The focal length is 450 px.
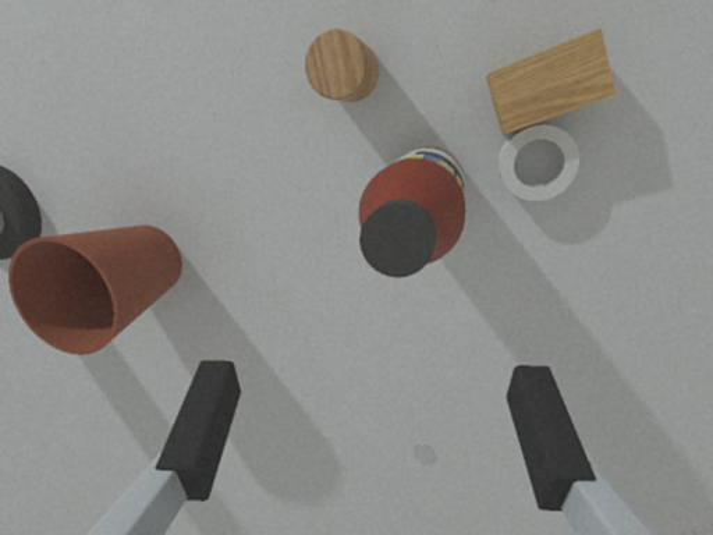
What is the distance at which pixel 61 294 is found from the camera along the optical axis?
1.187 ft

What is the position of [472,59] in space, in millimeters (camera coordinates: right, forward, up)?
(79, 304, 142)

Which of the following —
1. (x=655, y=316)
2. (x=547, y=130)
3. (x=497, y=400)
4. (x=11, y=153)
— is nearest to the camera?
(x=547, y=130)

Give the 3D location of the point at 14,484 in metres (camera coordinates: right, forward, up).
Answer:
(-0.431, 0.562, -0.273)

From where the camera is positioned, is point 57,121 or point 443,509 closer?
point 57,121

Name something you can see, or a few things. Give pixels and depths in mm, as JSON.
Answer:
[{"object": "block", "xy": [552, 82], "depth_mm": 269}, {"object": "cup", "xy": [81, 294], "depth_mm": 375}, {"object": "bottle", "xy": [405, 222], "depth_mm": 173}, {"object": "cylinder", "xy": [341, 66], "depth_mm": 281}]

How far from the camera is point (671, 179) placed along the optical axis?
30.0cm

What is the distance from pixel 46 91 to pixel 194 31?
5.97 inches

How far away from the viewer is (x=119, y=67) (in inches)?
14.25

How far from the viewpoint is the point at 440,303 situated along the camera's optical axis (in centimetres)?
36.3

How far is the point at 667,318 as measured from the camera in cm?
32.8

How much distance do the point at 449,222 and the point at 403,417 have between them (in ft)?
0.837

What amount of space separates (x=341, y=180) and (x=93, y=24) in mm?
234

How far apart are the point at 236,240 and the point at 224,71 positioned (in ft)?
0.441

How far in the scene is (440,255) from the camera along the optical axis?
0.222m

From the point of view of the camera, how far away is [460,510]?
423mm

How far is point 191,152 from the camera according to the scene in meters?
0.371

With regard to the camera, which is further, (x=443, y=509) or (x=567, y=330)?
(x=443, y=509)
